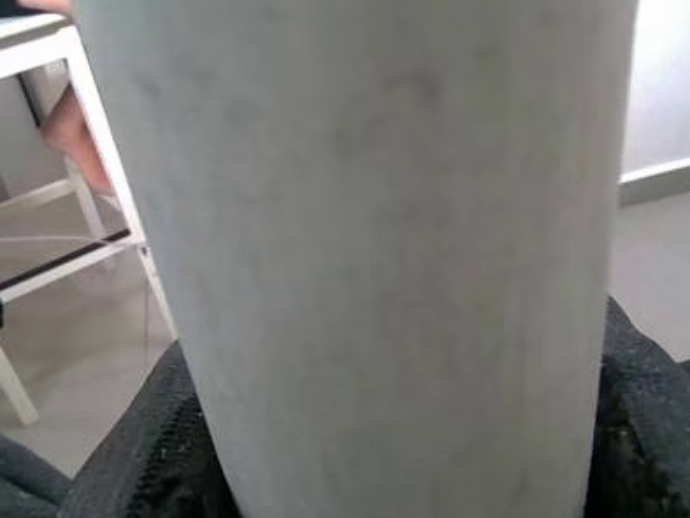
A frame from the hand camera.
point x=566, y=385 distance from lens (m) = 0.056
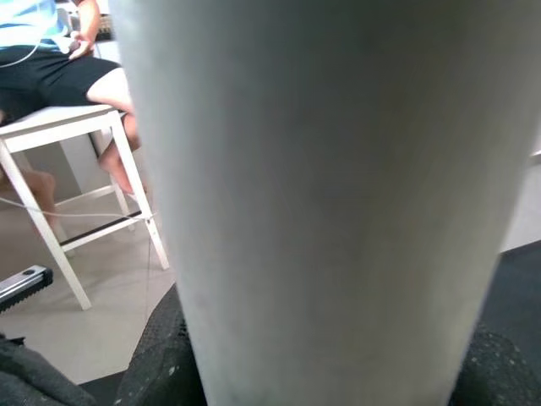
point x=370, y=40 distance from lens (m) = 0.036
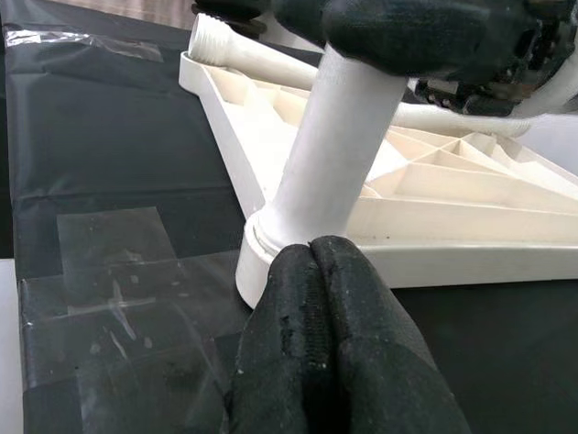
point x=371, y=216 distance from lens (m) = 0.170
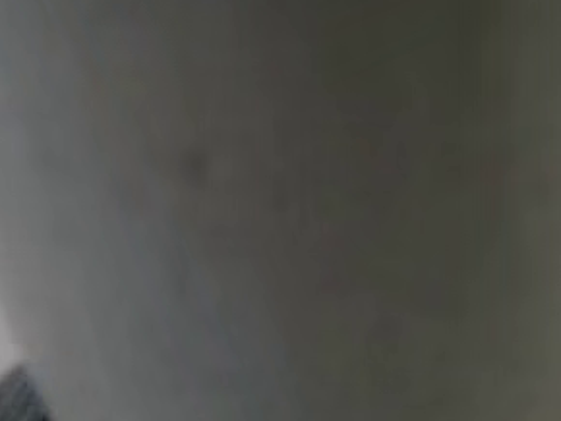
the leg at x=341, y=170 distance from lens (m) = 0.044
